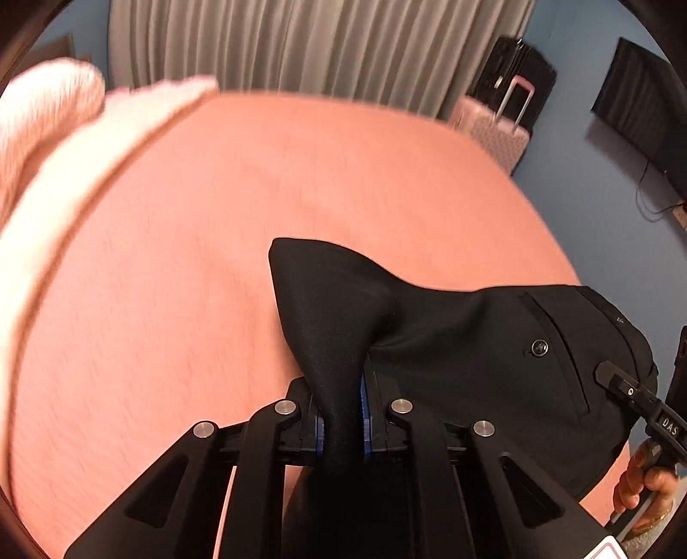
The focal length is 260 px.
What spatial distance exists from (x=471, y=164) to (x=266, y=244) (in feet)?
2.198

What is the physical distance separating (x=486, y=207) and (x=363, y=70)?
1340 millimetres

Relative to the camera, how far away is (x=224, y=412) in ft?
0.488

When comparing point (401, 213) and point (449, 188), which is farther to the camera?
point (449, 188)

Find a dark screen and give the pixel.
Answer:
[644,107]

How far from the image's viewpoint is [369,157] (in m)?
0.475

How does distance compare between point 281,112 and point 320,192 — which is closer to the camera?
point 320,192

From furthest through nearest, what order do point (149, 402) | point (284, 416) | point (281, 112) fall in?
point (281, 112)
point (149, 402)
point (284, 416)

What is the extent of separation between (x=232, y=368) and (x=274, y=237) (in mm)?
148

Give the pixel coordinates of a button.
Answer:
(539, 347)

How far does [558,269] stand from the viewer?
0.393 metres

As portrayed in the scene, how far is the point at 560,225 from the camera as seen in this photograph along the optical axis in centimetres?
108.7

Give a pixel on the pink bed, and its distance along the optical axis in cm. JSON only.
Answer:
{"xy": [214, 257], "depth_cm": 23.5}

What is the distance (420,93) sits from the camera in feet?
4.295

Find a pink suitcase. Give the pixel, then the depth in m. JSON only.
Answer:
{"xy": [493, 128], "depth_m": 1.170}

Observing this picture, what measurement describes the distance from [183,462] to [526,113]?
1.900m

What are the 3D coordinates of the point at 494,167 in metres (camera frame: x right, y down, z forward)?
(0.500, -0.408, 0.735)

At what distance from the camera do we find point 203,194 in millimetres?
295

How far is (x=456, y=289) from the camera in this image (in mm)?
277

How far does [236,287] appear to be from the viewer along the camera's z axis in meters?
0.217

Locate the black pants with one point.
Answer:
(472,344)

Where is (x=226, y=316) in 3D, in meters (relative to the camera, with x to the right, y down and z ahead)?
(-0.097, 0.023, 0.196)
